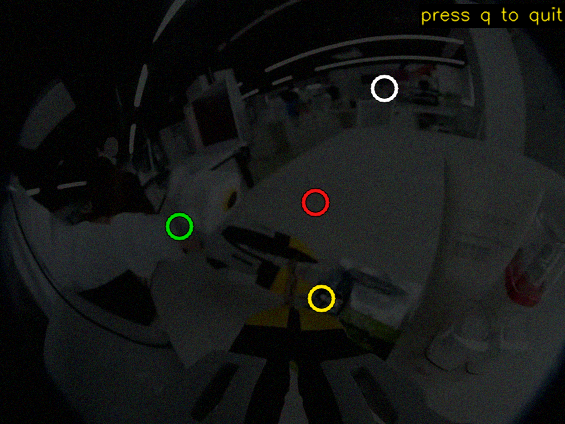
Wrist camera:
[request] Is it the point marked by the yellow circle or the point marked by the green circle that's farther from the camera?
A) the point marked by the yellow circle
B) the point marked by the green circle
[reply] A
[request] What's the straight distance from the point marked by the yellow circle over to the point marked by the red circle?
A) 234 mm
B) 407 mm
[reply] A
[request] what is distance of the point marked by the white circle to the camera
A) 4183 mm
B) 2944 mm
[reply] B
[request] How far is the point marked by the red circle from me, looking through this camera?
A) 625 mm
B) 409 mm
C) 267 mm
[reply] B
